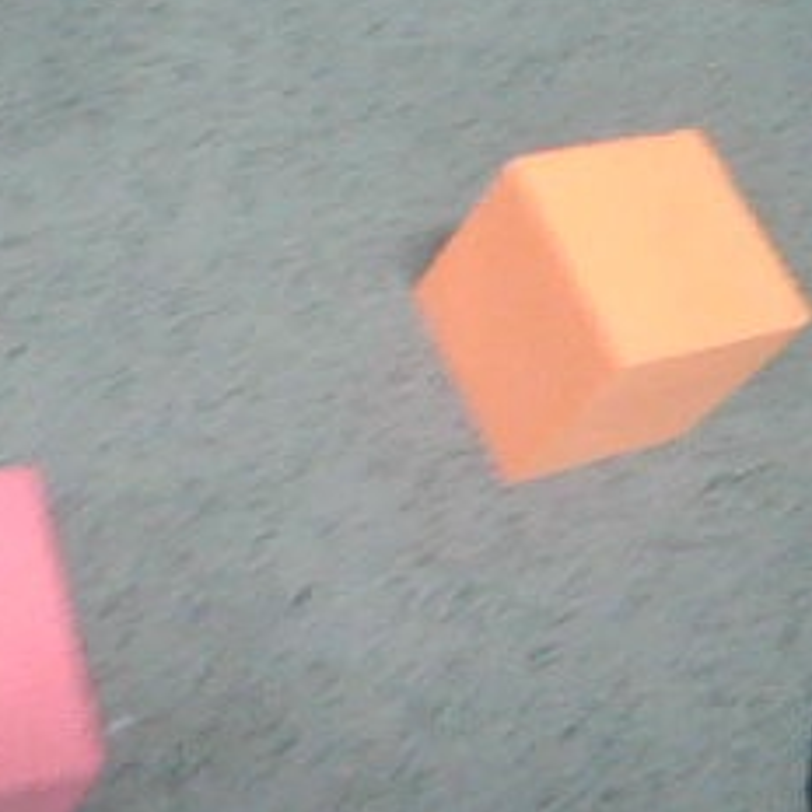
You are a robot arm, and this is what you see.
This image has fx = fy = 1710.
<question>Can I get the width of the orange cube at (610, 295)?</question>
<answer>8.5cm</answer>
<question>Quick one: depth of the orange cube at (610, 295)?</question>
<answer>39.6cm</answer>
